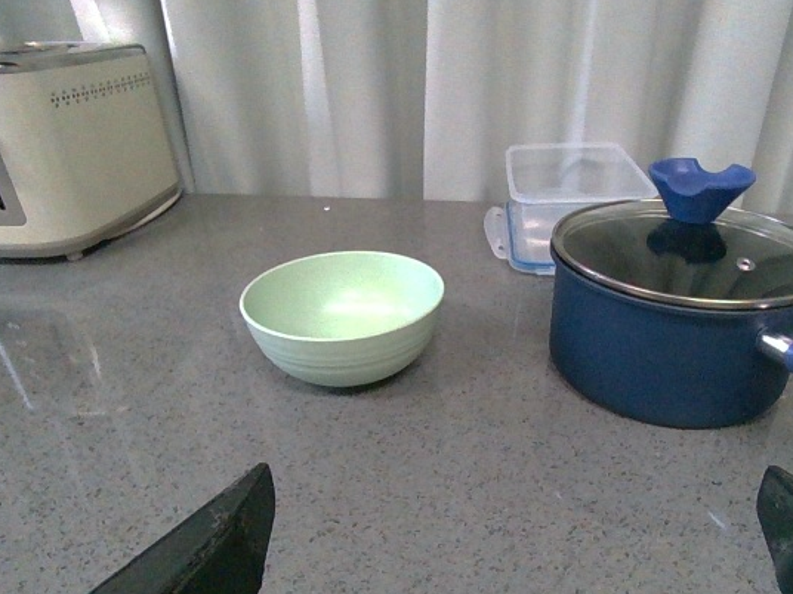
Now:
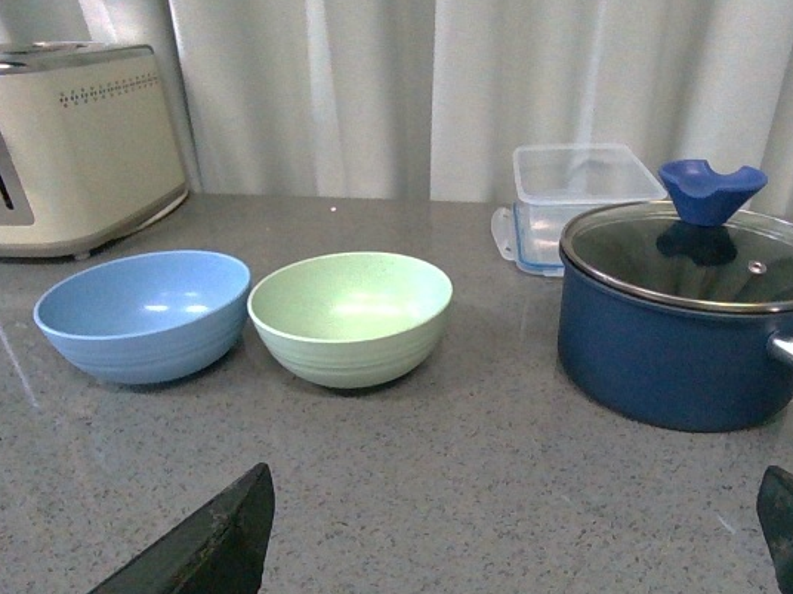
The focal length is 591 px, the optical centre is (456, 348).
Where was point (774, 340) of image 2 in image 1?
[763, 337]
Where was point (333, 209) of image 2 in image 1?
[327, 208]
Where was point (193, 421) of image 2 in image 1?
[185, 421]
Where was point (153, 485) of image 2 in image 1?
[145, 484]
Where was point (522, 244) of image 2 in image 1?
[515, 243]
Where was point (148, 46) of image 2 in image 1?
[140, 46]
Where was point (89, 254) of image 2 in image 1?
[81, 255]
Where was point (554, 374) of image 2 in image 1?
[545, 372]
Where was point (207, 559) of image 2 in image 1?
on the gripper
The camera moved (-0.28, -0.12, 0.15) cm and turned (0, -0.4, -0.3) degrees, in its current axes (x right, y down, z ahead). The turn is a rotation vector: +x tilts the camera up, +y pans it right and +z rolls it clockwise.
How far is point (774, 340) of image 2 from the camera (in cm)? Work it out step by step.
Match in image 1: (763, 337)
Lens distortion: small
Corrected for the turn = (763, 337) rotated by (0, 0.4, 0.3) degrees = (768, 339)
Parallax in x = 768 − 774 = -6 px, too small to triangulate
Estimated depth ≈ 30.6 cm
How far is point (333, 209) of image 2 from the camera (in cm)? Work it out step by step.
Match in image 1: (327, 208)
Lens distortion: small
Corrected for the turn = (327, 208) rotated by (0, 0.4, 0.3) degrees = (332, 208)
Parallax in x = 332 − 333 = -1 px, too small to triangulate
Estimated depth ≈ 72.1 cm
